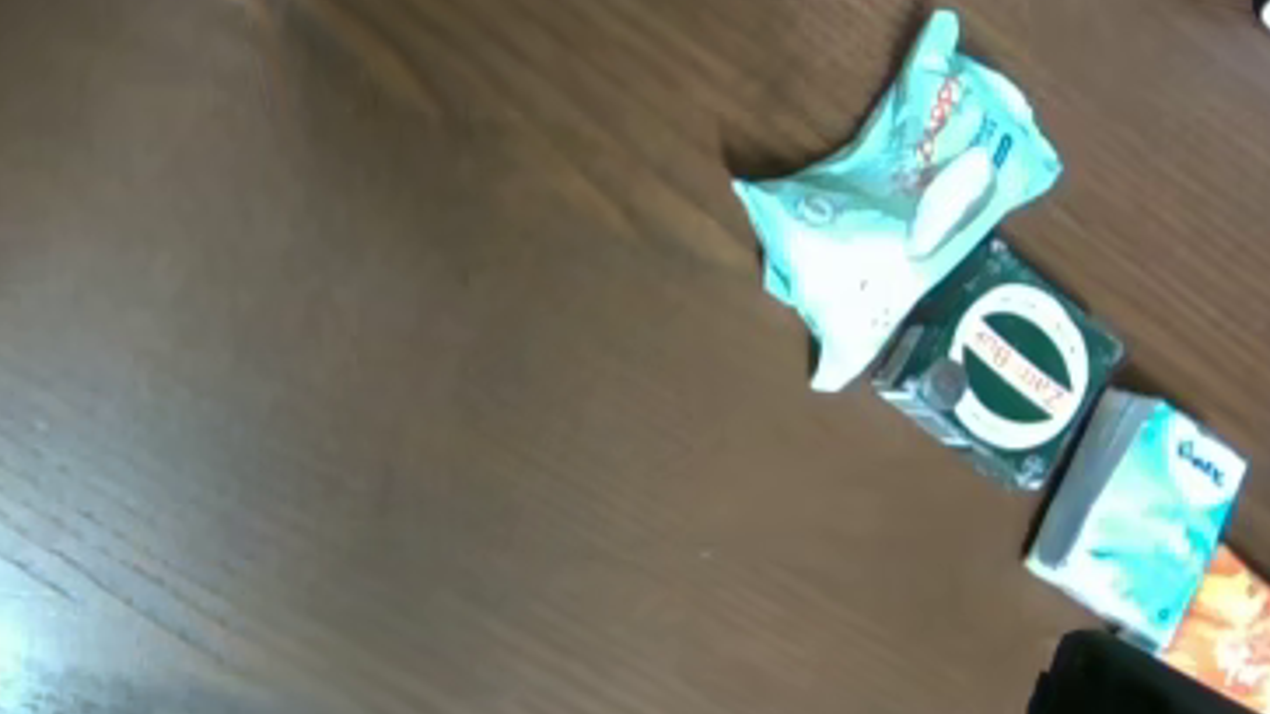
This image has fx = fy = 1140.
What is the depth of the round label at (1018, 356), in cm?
38.9
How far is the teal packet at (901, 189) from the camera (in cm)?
39.1
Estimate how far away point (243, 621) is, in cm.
34.8
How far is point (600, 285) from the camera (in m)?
0.375
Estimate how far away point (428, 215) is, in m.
0.362
